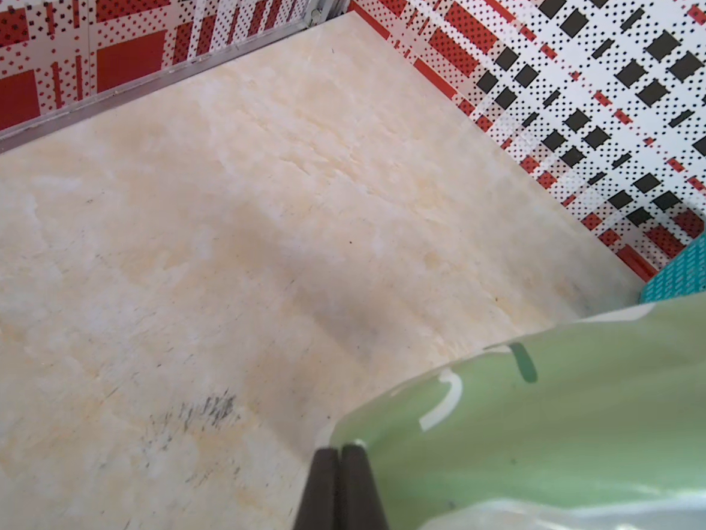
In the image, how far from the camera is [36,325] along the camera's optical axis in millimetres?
198

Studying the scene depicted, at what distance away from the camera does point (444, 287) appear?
1.145 feet

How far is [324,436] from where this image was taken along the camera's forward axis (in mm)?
243

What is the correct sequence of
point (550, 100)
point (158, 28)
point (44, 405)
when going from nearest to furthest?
point (44, 405) → point (158, 28) → point (550, 100)

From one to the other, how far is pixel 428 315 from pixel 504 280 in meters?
0.109

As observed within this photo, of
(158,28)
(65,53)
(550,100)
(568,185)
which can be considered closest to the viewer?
(65,53)

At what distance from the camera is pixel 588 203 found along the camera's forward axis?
546 millimetres

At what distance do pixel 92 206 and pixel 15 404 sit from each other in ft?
0.355

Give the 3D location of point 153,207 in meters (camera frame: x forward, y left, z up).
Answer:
(0.255, 0.129, 0.036)

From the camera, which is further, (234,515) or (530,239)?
(530,239)

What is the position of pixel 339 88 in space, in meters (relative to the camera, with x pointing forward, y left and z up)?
(0.410, 0.015, 0.172)

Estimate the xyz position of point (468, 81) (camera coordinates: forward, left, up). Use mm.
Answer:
(520, -149, 224)

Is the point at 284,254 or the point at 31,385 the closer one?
the point at 31,385

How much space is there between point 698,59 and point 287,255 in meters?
0.448

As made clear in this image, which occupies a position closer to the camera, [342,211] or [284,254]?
[284,254]

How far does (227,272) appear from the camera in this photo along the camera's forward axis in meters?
0.260

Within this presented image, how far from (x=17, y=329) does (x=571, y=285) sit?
1.527 ft

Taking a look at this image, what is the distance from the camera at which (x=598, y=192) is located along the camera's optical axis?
53.2 cm

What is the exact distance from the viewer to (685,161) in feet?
1.530

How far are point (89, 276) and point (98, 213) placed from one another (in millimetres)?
40

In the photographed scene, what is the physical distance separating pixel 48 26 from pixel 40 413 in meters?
0.225

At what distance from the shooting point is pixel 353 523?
0.239 ft

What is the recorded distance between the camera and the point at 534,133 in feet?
1.720
